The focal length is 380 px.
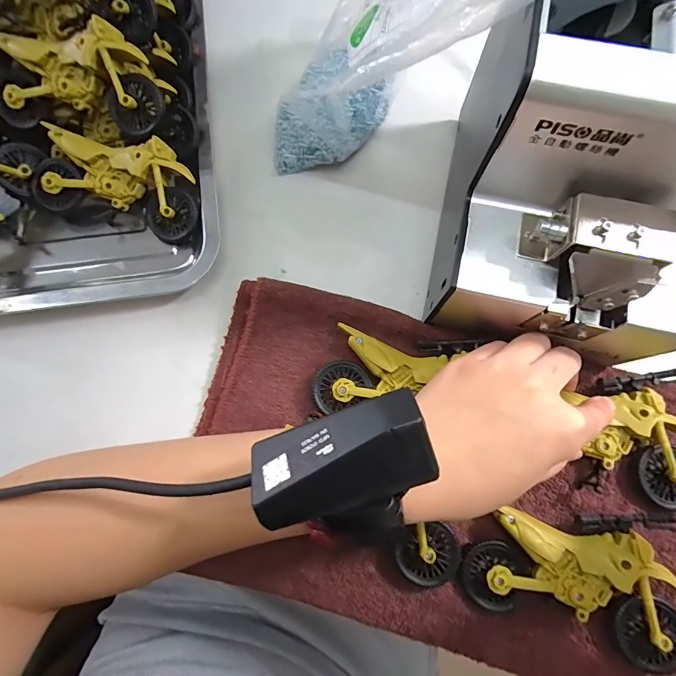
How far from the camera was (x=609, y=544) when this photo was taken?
8.39 inches

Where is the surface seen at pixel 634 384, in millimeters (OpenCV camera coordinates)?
(186, 29, 237)

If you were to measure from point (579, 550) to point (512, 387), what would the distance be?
114 mm

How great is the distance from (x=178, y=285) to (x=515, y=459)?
9.00 inches

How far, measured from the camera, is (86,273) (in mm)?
270

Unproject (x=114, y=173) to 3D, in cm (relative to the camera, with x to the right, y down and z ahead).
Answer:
(-15.6, -11.5, 26.3)

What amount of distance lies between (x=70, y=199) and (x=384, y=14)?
241 mm

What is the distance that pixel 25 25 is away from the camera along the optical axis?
0.250 m

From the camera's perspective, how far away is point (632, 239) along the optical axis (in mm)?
168

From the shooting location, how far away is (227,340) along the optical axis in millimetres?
257

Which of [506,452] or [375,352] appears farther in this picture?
[375,352]

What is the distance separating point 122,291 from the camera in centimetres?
25.1

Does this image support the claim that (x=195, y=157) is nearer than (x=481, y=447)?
No

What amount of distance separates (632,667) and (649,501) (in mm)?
90

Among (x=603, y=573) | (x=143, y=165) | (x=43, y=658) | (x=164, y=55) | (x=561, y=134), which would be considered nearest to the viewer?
(x=561, y=134)

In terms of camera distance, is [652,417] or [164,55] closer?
[652,417]

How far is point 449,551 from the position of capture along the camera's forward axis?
22.1 cm

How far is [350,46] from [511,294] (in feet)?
0.626

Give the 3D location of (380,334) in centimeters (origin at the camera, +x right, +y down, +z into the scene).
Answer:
(2.9, -0.2, 25.7)

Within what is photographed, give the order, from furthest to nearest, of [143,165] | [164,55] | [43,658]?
[43,658] → [164,55] → [143,165]

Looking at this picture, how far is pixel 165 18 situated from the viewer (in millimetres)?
288

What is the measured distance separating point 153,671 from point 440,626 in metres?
0.250

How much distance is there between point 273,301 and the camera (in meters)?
0.256
